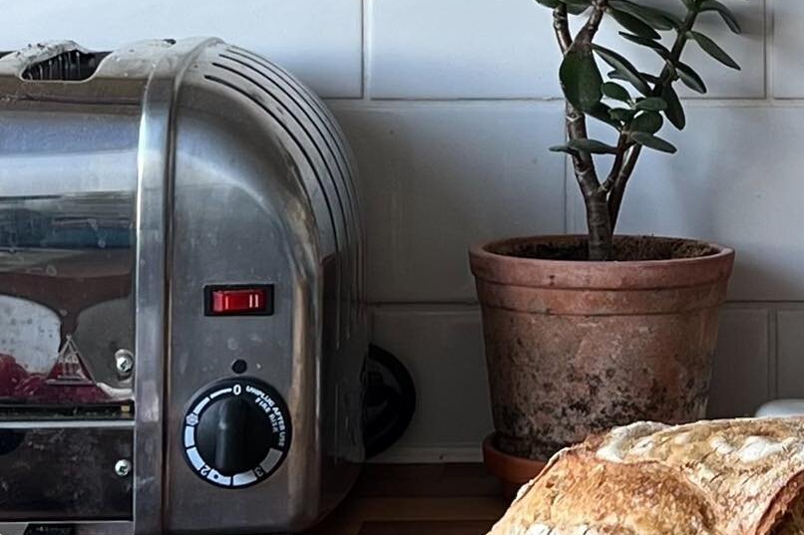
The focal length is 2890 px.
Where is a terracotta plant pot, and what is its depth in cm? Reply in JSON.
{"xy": [595, 335], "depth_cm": 133.1}
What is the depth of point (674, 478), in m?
1.113
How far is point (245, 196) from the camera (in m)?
1.251
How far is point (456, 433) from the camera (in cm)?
146.1
